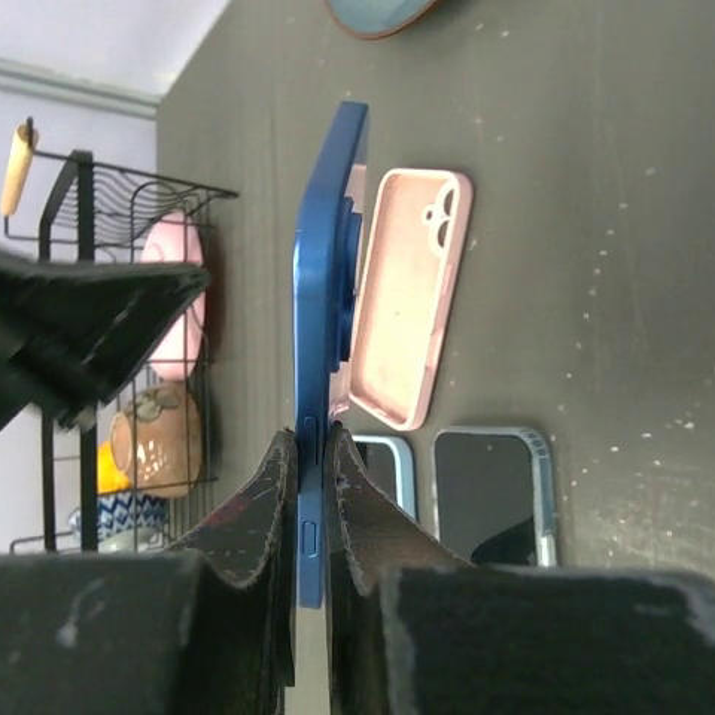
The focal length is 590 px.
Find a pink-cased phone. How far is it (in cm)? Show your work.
Pixel: (422, 212)
Edge pixels: (381, 419), (430, 170)
Span in the image = sqrt((430 - 381)^2 + (419 - 170)^2) = 254 px
True span ≈ 15.4 cm
Depth = focal length * true span / span in the image = 590 * 15.4 / 254 = 35.8 cm
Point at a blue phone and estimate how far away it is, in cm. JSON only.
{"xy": [332, 204], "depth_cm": 11.2}
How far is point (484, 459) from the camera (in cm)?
29.4
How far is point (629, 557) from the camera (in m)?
0.239
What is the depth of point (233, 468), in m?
0.606
